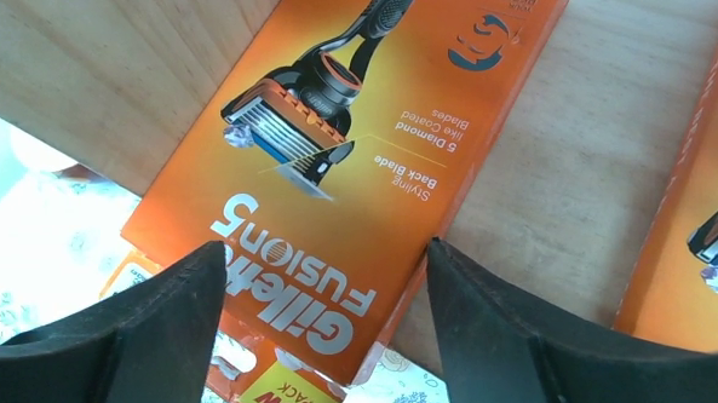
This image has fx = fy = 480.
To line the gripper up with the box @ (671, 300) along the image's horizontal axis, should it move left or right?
right

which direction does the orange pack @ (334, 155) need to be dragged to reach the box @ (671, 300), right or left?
right

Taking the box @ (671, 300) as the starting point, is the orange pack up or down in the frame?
up

